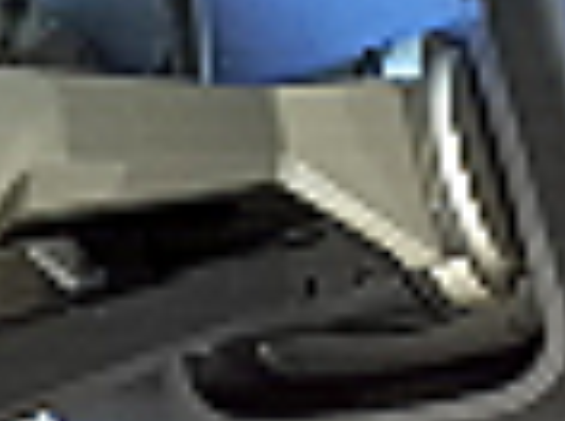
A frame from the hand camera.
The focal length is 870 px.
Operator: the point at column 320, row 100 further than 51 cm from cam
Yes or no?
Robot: no
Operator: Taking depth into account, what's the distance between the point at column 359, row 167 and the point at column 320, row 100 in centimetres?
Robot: It comes to 3.0 cm.
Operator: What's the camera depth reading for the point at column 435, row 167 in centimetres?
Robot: Maybe 35.3 cm.
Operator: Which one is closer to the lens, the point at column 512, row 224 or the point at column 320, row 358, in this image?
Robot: Pretty sure it's the point at column 512, row 224.
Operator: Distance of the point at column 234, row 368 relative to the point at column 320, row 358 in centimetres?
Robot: I get 5.2 cm.
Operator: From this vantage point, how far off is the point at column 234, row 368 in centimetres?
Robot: Roughly 47.3 cm.
